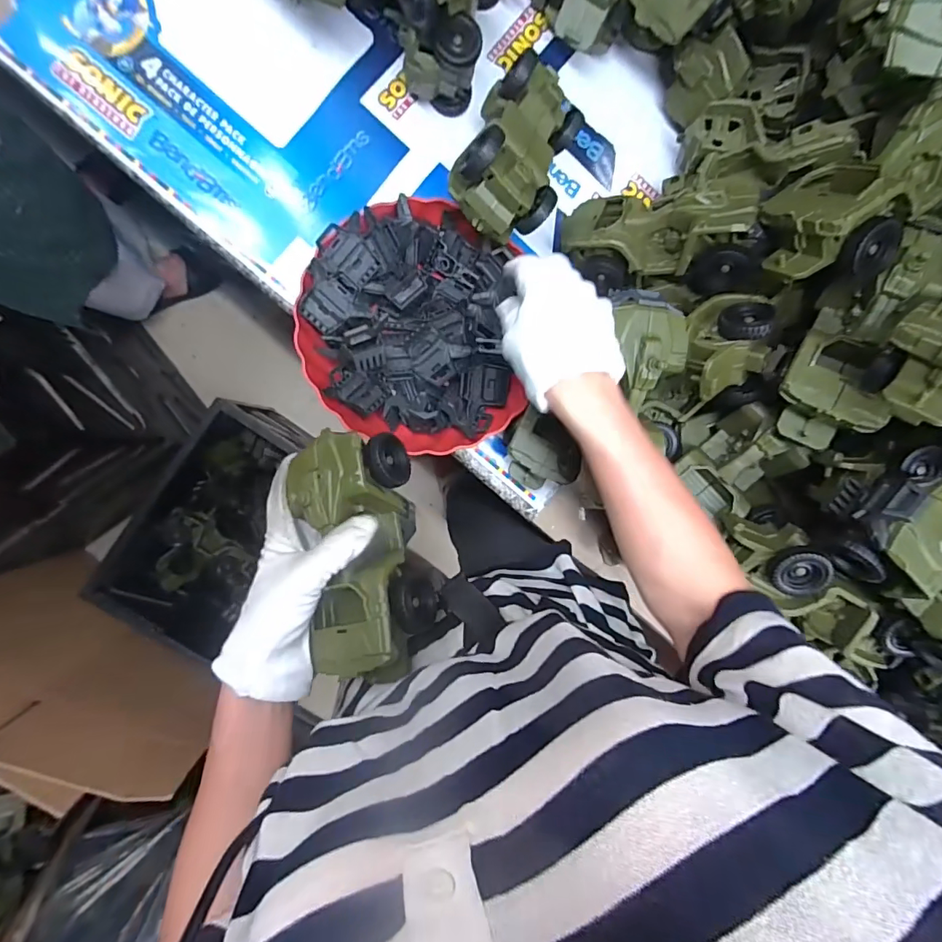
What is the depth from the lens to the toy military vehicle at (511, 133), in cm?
45.2
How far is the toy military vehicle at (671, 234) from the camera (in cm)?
46.9
